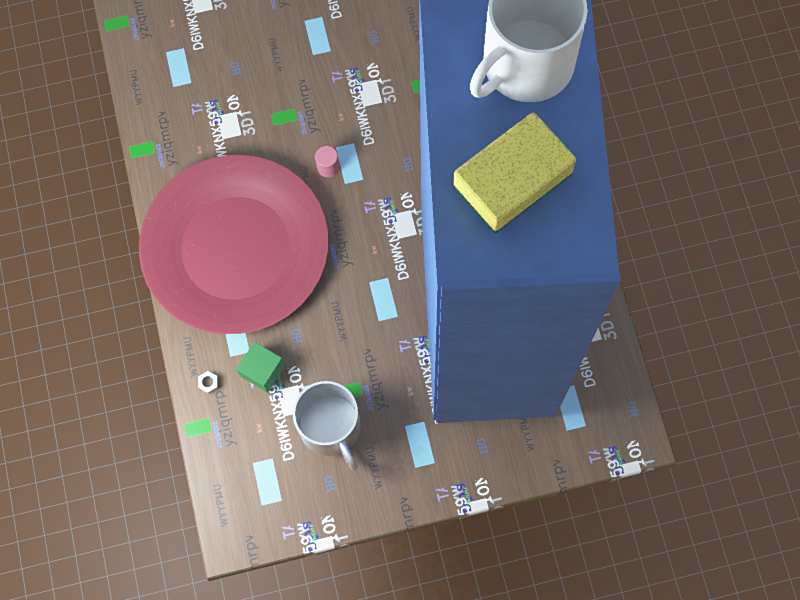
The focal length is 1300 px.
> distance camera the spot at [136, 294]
The camera is 2.46m from the spot at [136, 294].
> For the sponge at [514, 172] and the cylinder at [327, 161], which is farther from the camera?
That's the cylinder.
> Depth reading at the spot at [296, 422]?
1.69m, roughly.
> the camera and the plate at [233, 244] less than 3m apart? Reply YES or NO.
YES.
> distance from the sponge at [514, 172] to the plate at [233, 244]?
Roughly 0.75m in a straight line.
